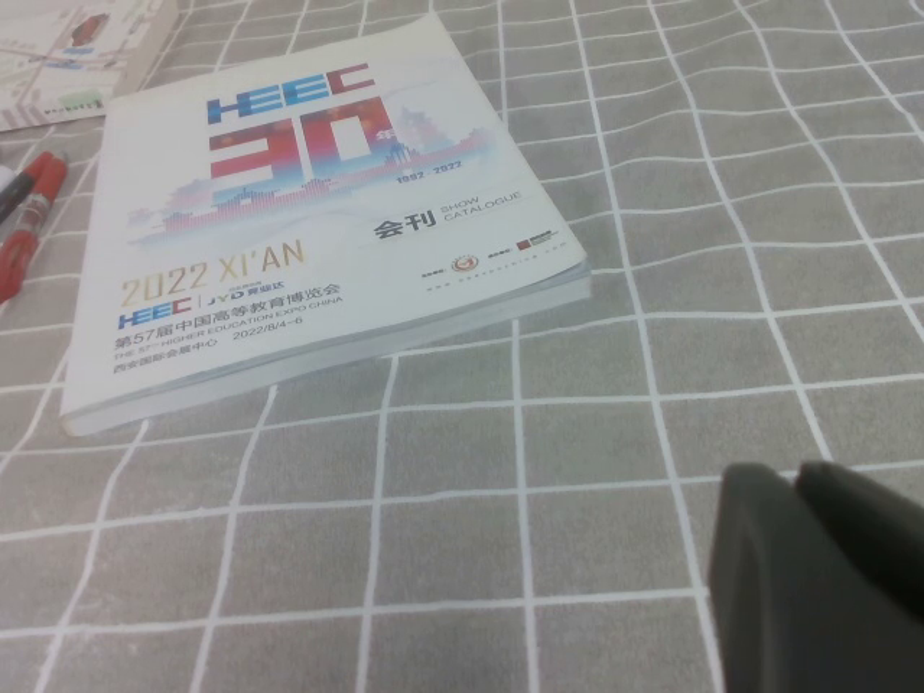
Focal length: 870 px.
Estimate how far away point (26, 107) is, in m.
0.529
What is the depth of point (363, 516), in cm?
27.7
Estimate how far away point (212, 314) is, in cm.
35.1
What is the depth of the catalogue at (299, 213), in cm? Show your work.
Real size ≈ 20.2 cm
Endpoints: (83, 273), (520, 153)
Apparent size = √((520 − 83)² + (273 − 153)²) = 453 px
Distance from the camera = focal length × real size / apparent size = 870 × 20.2 / 453 = 38.8 cm
